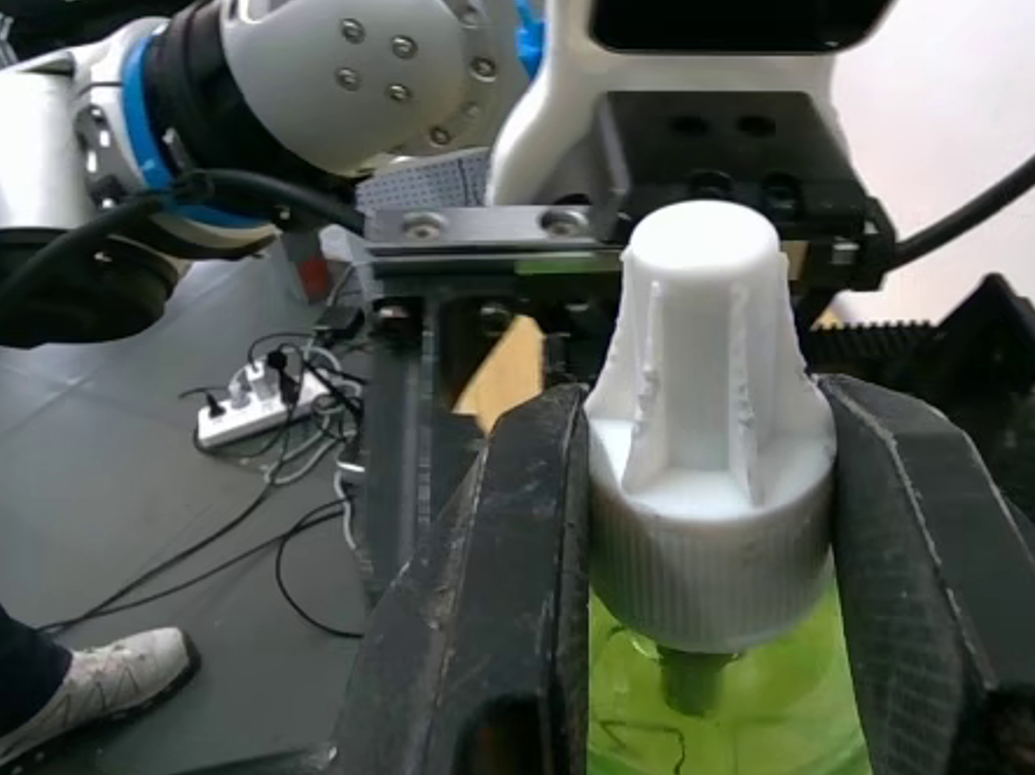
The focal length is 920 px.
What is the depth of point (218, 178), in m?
0.233
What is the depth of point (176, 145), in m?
0.233
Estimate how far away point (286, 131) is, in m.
0.221
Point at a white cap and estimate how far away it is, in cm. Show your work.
Pixel: (711, 423)
Opposite edges: (700, 201), (718, 651)
Size in pixels = √((718 - 700)² + (651 - 201)²) = 450 px
Physical size ≈ 4.4 cm
Distance = focal length · physical size / size in pixels = 920 · 4.4 / 450 = 9.0 cm
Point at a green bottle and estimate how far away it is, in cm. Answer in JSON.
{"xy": [727, 748], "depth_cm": 10.6}
